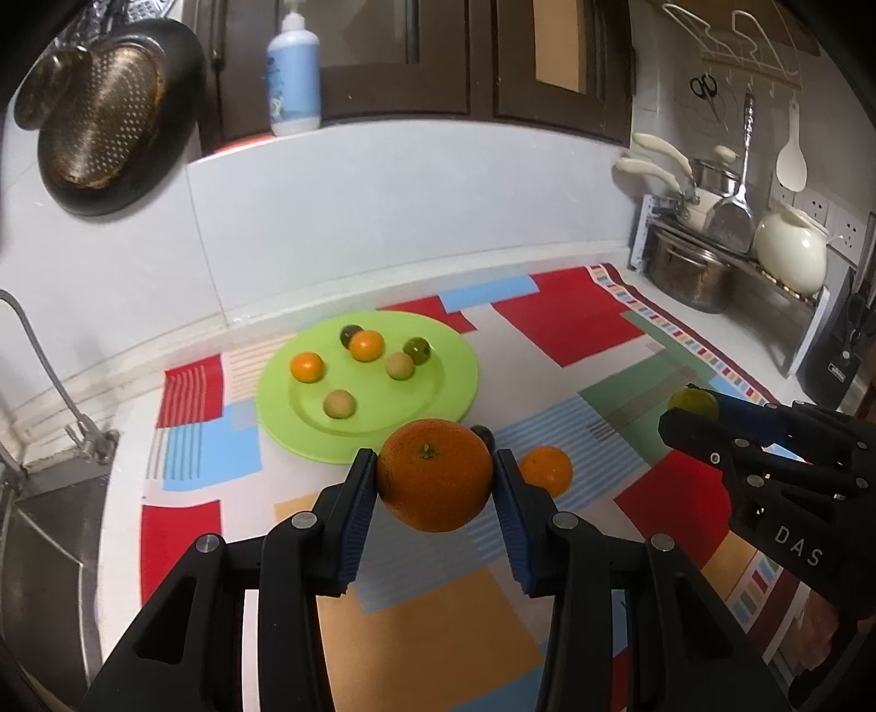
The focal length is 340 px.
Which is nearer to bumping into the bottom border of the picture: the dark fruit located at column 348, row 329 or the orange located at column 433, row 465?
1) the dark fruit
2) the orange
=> 2
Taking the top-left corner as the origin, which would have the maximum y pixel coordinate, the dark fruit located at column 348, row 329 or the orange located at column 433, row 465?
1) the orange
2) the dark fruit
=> 1
